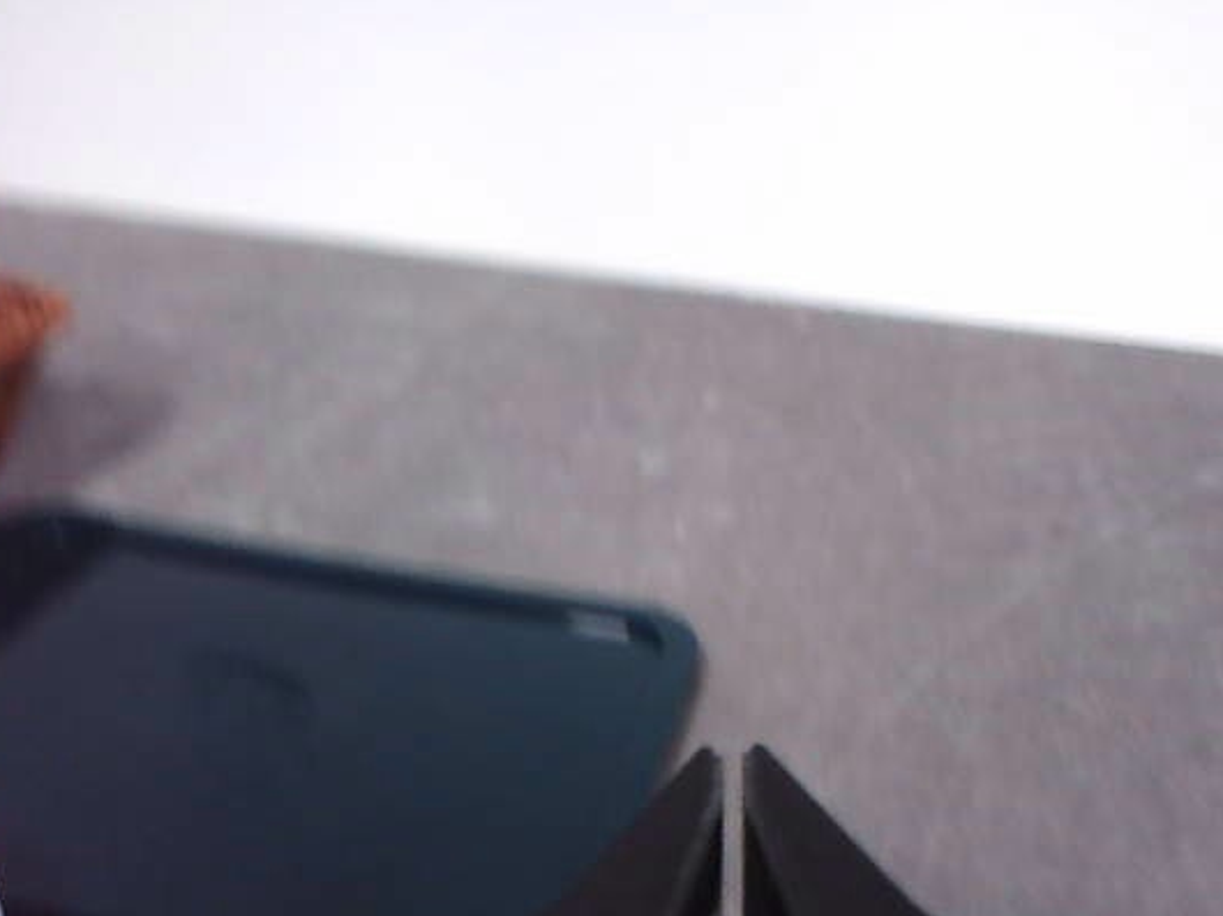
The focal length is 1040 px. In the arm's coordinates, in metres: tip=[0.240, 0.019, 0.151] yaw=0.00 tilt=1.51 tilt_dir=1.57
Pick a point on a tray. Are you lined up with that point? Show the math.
Tray: at (296, 741)
Where the gripper would land, going straight down: below the picture
Error right in the picture ≈ -0.122 m
Error up in the picture ≈ 0.151 m
Picture right, in the arm's axes = (cos(yaw), sin(yaw)) = (cos(0.00), sin(0.00)) = (1.000, 0.000)
Picture up, in the arm's axes = (-sin(yaw), cos(yaw)) = (0.000, 1.000)
Move = error right × picture right + error up × picture up = -0.122 × (1.000, 0.000) + 0.151 × (0.000, 1.000) = (-0.122, 0.151) m
Goal = tip + move = (0.240, 0.019) + (-0.122, 0.151) = (0.118, 0.170) m
Length of the move = √((-0.122)² + 0.151²) = 0.194 m
Lined up (within 0.02 m)? 0.194 ≥ 0.02, so no
